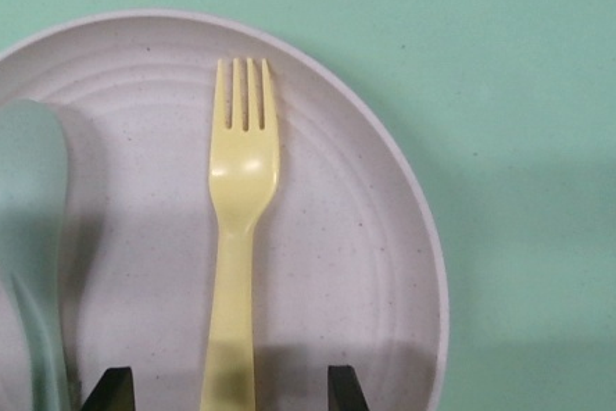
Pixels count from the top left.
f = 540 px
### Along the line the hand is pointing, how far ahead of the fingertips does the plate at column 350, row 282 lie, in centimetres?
2.9cm.

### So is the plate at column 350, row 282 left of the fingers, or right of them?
Right.

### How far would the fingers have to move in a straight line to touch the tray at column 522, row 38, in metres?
0.155m.

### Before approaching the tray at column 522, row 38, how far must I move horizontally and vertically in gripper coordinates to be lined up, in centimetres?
Right by 10.2cm / up by 11.1cm.

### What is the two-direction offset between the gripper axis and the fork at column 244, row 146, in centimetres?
Right by 0.4cm / up by 7.3cm.

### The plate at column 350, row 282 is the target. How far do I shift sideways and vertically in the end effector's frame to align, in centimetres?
Right by 4.1cm / up by 2.5cm.

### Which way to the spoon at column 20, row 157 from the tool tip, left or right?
Left.

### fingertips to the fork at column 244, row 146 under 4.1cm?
No.

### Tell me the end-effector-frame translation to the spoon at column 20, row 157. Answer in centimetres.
Left by 7.3cm / up by 6.9cm / forward by 2.8cm.

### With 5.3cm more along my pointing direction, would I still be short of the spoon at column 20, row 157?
No.

